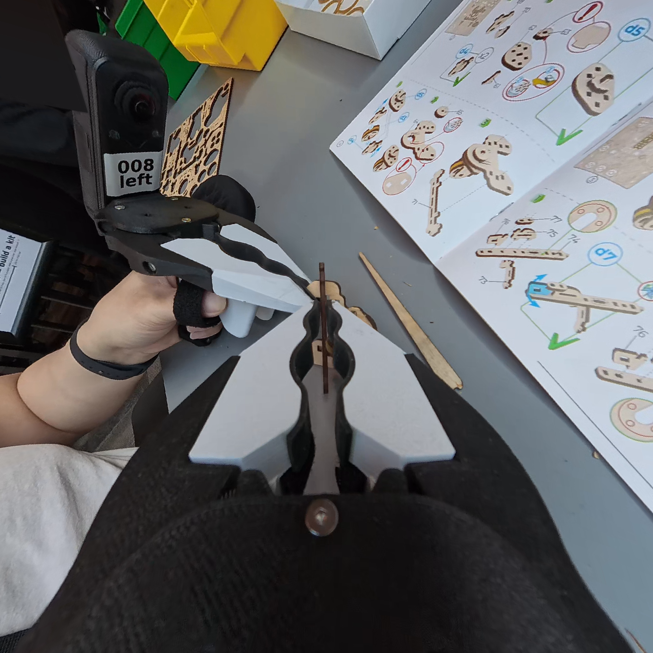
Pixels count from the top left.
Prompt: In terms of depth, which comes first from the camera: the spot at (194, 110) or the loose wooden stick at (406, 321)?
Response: The loose wooden stick at (406, 321).

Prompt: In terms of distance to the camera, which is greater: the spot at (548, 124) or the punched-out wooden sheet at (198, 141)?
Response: The punched-out wooden sheet at (198, 141).

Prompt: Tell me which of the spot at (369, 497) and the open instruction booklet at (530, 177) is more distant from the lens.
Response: The open instruction booklet at (530, 177).

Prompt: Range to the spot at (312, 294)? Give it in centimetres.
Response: Approximately 16.2 centimeters.

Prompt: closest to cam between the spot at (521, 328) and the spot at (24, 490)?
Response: The spot at (521, 328).

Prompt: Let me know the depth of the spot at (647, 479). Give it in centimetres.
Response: Approximately 9.5 centimeters.

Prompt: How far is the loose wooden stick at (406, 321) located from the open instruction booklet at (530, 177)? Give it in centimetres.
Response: Approximately 9.4 centimeters.

